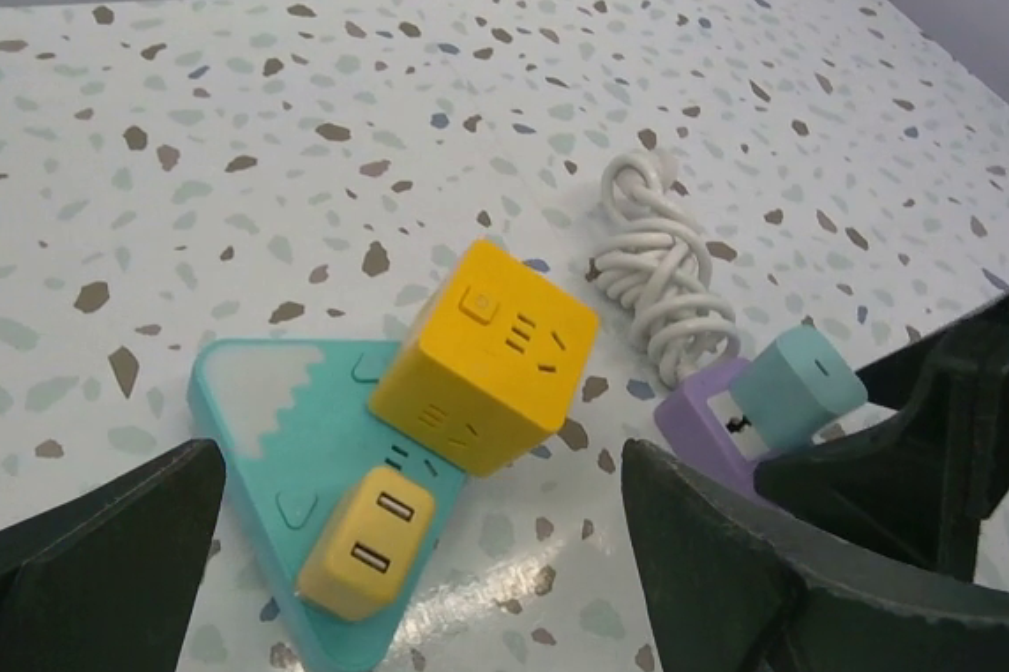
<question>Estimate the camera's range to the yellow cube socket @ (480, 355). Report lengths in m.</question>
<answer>Estimated at 0.237 metres.</answer>
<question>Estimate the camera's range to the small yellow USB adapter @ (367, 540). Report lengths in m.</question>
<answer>Estimated at 0.208 metres.</answer>
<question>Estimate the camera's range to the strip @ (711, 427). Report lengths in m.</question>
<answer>Estimated at 0.326 metres.</answer>
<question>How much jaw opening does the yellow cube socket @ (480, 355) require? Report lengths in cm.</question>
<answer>It's about 5.9 centimetres across.</answer>
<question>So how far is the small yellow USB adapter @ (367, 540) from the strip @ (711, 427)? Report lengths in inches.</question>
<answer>It's about 7.5 inches.</answer>
